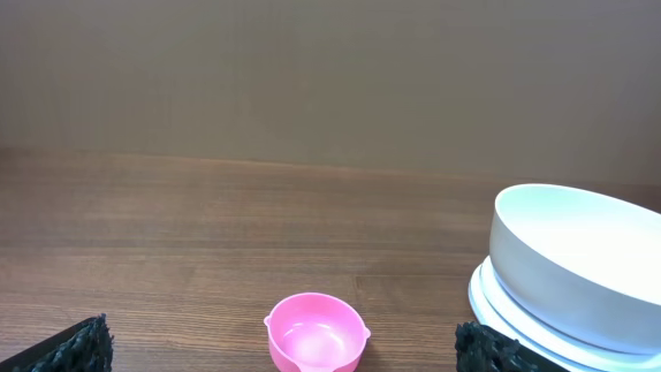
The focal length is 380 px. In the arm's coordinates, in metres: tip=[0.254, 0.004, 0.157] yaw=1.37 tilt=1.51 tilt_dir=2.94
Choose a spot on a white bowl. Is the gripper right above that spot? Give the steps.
White bowl: pixel (575, 240)
Spot straight below the gripper: below the image
Offset right in the image ≈ 0.280 m
Offset up in the image ≈ 0.230 m
Image right, in the arm's axes = (cos(yaw), sin(yaw)) = (cos(1.37), sin(1.37)) = (0.199, 0.980)
Image up, in the arm's axes = (-sin(yaw), cos(yaw)) = (-0.980, 0.199)
Move = offset right × image right + offset up × image up = 0.280 × (0.199, 0.980) + 0.230 × (-0.980, 0.199) = (-0.170, 0.320) m
Goal = tip + move = (0.254, 0.004) + (-0.170, 0.320) = (0.084, 0.324) m
Length of the move = √((-0.170)² + 0.320²) = 0.362 m
Lined up (within 0.02 m)? 0.362 ≥ 0.02, so no
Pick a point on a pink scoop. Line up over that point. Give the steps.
Pink scoop: pixel (319, 333)
Spot straight below the gripper: below the image
Offset right in the image ≈ 0.033 m
Offset up in the image ≈ 0.151 m
Image right, in the arm's axes = (cos(yaw), sin(yaw)) = (cos(1.37), sin(1.37)) = (0.199, 0.980)
Image up, in the arm's axes = (-sin(yaw), cos(yaw)) = (-0.980, 0.199)
Move = offset right × image right + offset up × image up = 0.033 × (0.199, 0.980) + 0.151 × (-0.980, 0.199) = (-0.141, 0.062) m
Goal = tip + move = (0.254, 0.004) + (-0.141, 0.062) = (0.113, 0.066) m
Length of the move = √((-0.141)² + 0.062²) = 0.154 m
Lined up already (within 0.02 m)? 0.154 ≥ 0.02, so no
